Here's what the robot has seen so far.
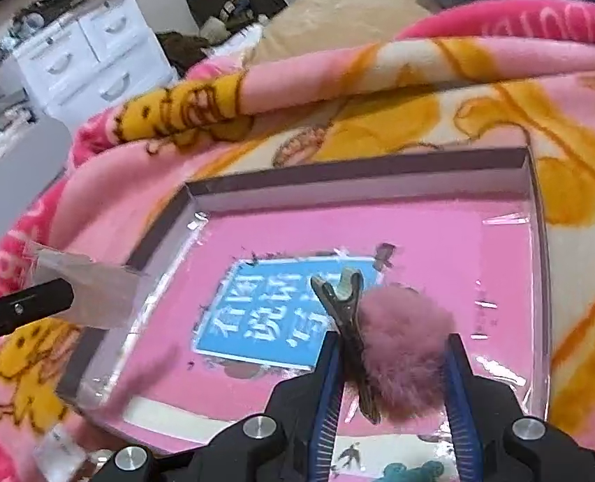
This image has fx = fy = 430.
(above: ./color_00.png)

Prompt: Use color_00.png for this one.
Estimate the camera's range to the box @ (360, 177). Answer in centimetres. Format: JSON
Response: {"estimate_cm": 32.1}

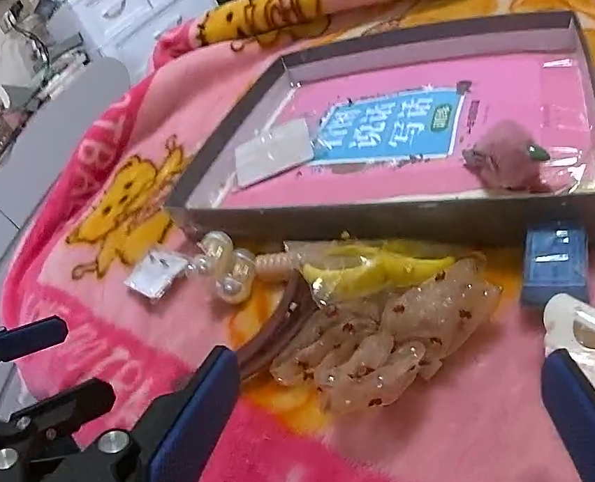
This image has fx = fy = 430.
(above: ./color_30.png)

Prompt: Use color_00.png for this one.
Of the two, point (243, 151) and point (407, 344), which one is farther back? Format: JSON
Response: {"estimate": "point (243, 151)"}

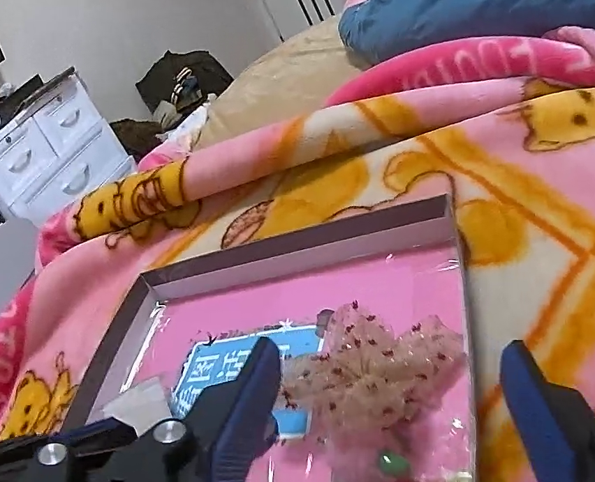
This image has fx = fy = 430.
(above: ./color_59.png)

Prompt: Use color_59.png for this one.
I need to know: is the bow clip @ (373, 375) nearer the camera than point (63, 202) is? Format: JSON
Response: {"estimate": true}

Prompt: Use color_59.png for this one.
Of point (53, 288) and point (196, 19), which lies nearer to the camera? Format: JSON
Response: {"estimate": "point (53, 288)"}

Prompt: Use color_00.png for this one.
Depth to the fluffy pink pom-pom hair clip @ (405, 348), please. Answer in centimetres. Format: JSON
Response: {"estimate_cm": 11.7}

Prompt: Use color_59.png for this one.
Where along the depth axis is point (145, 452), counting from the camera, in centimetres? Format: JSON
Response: {"estimate_cm": 7.9}

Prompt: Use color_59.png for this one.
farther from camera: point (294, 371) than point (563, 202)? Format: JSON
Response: {"estimate": false}

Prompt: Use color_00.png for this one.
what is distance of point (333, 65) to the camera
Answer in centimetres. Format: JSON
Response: {"estimate_cm": 42.4}

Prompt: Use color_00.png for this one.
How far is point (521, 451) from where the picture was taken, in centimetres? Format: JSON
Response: {"estimate_cm": 6.2}

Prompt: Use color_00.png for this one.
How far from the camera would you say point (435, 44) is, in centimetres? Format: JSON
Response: {"estimate_cm": 38.1}

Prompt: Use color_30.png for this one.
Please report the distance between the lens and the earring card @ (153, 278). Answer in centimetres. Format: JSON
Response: {"estimate_cm": 31.9}

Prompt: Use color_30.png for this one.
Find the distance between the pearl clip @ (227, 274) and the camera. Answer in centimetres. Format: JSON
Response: {"estimate_cm": 27.2}

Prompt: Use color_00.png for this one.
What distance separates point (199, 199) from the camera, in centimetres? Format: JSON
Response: {"estimate_cm": 40.4}

